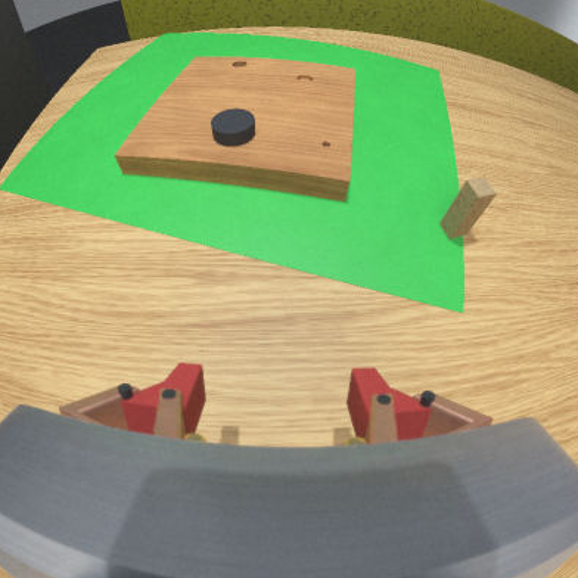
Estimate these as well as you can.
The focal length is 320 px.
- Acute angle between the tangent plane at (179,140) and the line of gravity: 90 deg
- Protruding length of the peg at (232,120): 1.5 centimetres
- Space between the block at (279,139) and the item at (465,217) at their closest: 8.5 centimetres
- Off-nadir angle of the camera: 25 deg
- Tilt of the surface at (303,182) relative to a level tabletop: 89 deg
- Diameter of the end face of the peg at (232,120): 3.8 centimetres
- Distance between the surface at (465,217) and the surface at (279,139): 16.7 centimetres
